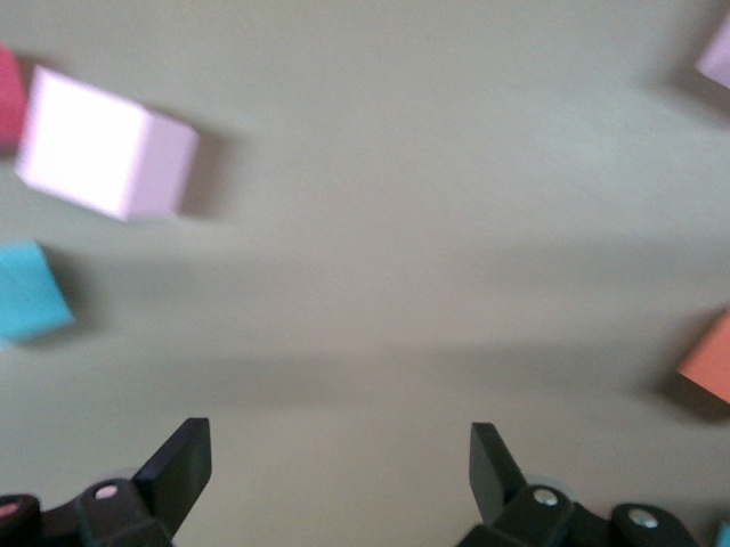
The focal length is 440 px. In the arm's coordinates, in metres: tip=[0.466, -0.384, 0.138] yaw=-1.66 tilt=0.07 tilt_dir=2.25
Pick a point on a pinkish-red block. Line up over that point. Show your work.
Pinkish-red block: pixel (705, 367)
Going straight down, the gripper lands at: (364, 338)
Gap right in the image ~ 0.230 m
Gap up in the image ~ -0.021 m
Image right, in the arm's axes = (cos(yaw), sin(yaw)) = (cos(-1.66), sin(-1.66)) = (-0.089, -0.996)
Image up, in the arm's axes = (-sin(yaw), cos(yaw)) = (0.996, -0.089)
Move = gap right * image right + gap up * image up = 0.230 * (-0.089, -0.996) + (-0.021) * (0.996, -0.089) = (-0.041, -0.227) m
Target = tip + move = (0.466, -0.384) + (-0.041, -0.227) = (0.425, -0.611) m
Distance to move = sqrt((-0.041)**2 + (-0.227)**2) = 0.231 m
Lined up before the move (within 0.02 m)? 0.231 >= 0.02, so no
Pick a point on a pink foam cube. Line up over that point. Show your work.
Pink foam cube: pixel (97, 150)
Going straight down, the gripper lands at: (364, 338)
Gap right in the image ~ -0.137 m
Gap up in the image ~ 0.122 m
Image right, in the arm's axes = (cos(yaw), sin(yaw)) = (cos(-1.66), sin(-1.66)) = (-0.089, -0.996)
Image up, in the arm's axes = (-sin(yaw), cos(yaw)) = (0.996, -0.089)
Move = gap right * image right + gap up * image up = -0.137 * (-0.089, -0.996) + 0.122 * (0.996, -0.089) = (0.134, 0.126) m
Target = tip + move = (0.466, -0.384) + (0.134, 0.126) = (0.600, -0.258) m
Distance to move = sqrt(0.134**2 + 0.126**2) = 0.184 m
Lined up before the move (within 0.02 m)? 0.184 >= 0.02, so no
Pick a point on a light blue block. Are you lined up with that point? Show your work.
Light blue block: pixel (34, 308)
Going straight down, the gripper lands at: (364, 338)
Gap right in the image ~ -0.217 m
Gap up in the image ~ 0.028 m
Image right, in the arm's axes = (cos(yaw), sin(yaw)) = (cos(-1.66), sin(-1.66)) = (-0.089, -0.996)
Image up, in the arm's axes = (-sin(yaw), cos(yaw)) = (0.996, -0.089)
Move = gap right * image right + gap up * image up = -0.217 * (-0.089, -0.996) + 0.028 * (0.996, -0.089) = (0.047, 0.214) m
Target = tip + move = (0.466, -0.384) + (0.047, 0.214) = (0.513, -0.170) m
Distance to move = sqrt(0.047**2 + 0.214**2) = 0.219 m
Lined up (within 0.02 m)? 0.219 >= 0.02, so no
